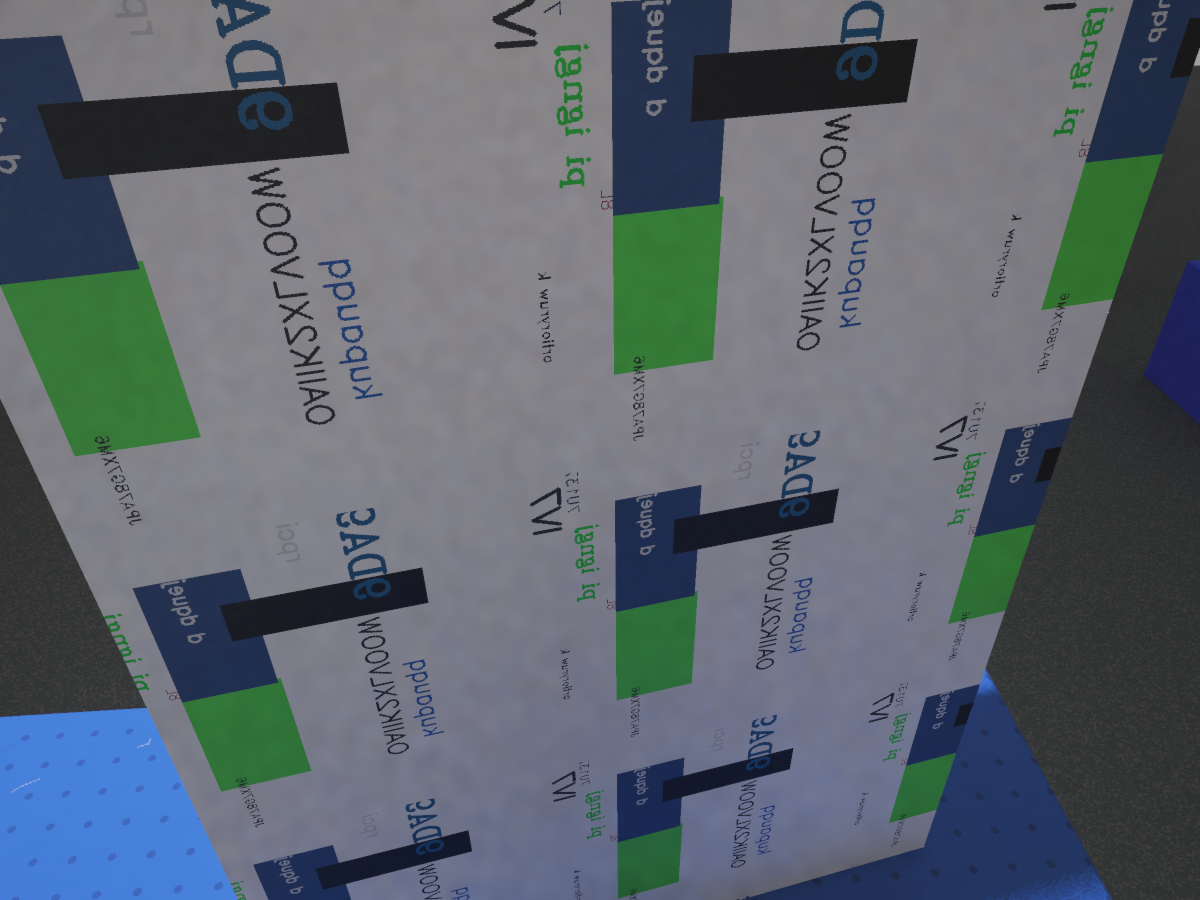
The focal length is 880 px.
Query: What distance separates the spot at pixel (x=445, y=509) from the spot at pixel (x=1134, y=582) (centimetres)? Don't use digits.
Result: One hundred fifty-five centimetres.
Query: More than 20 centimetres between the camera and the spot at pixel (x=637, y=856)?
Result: Yes.
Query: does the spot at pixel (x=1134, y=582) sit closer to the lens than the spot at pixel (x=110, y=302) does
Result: No.
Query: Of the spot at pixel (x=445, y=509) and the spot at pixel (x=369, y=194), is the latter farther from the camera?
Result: No.
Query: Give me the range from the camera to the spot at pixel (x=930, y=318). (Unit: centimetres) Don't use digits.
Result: Seventeen centimetres.
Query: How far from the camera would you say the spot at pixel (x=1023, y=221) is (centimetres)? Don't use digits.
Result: Seventeen centimetres.
